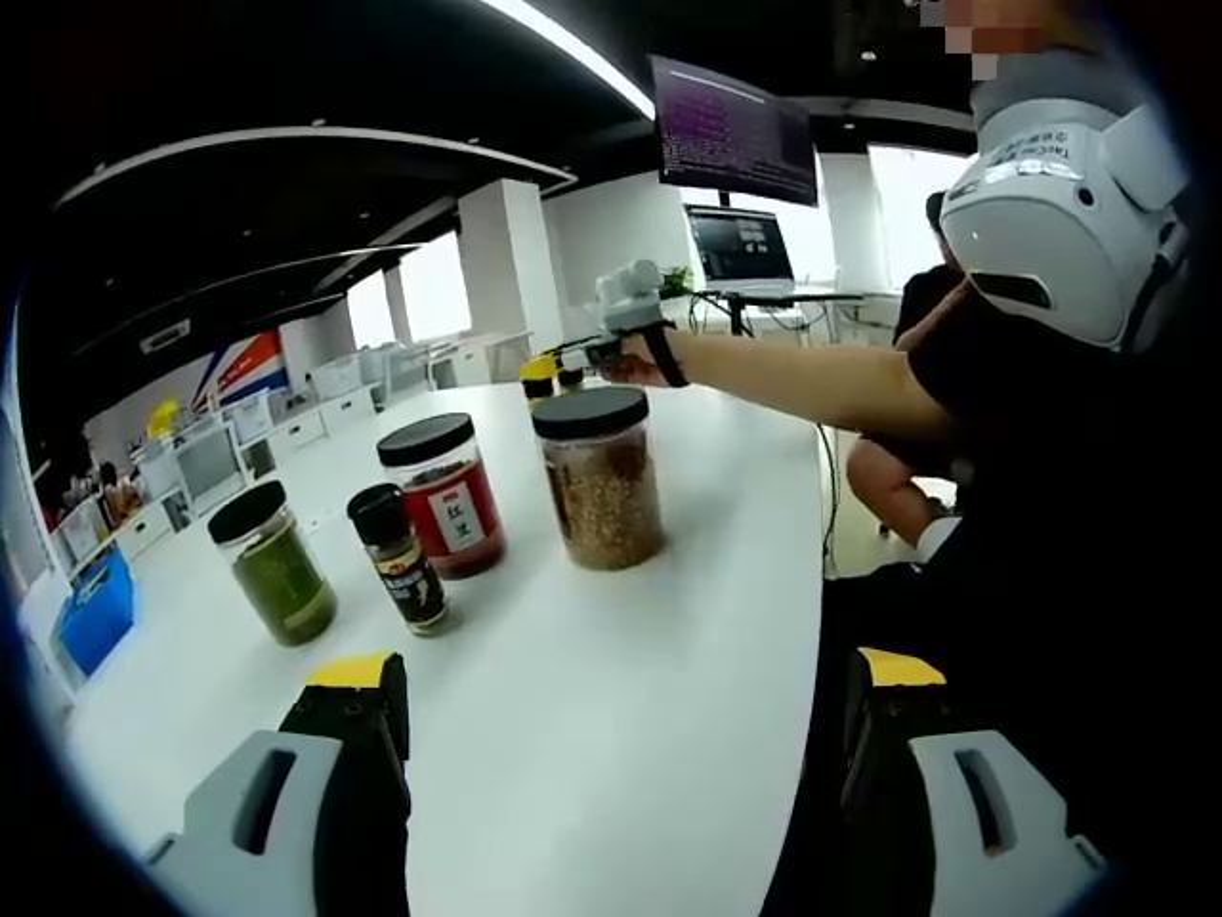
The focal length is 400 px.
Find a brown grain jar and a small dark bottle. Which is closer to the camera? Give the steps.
Brown grain jar: at (602, 480), depth ≈ 27.4 cm
Small dark bottle: at (398, 560), depth ≈ 22.4 cm
Comparison: 22.4 < 27.4
Closer to the camera: small dark bottle
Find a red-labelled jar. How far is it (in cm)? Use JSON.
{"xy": [443, 497], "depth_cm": 28.3}
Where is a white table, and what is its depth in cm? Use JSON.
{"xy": [631, 725], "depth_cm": 17.9}
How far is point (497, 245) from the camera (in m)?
3.79
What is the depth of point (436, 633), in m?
0.25
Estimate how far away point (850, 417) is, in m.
0.38
